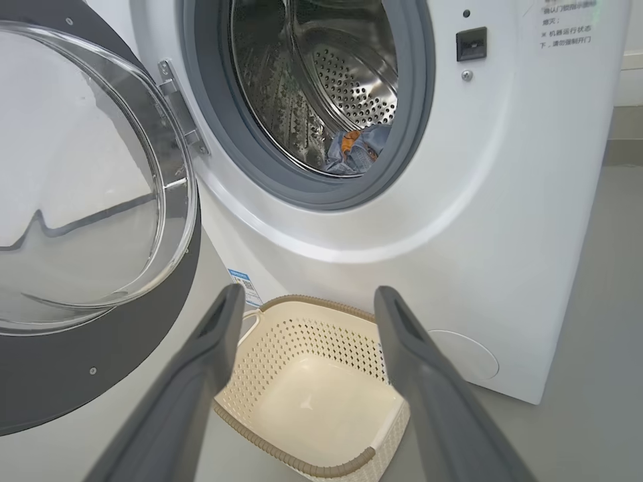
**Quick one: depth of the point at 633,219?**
632 millimetres.

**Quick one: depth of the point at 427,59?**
261 millimetres.

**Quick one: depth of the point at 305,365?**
572 millimetres.

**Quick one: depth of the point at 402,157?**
318 millimetres.

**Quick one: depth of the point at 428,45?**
255 millimetres.

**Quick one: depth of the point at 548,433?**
390 millimetres.

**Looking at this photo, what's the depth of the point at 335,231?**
432 millimetres.

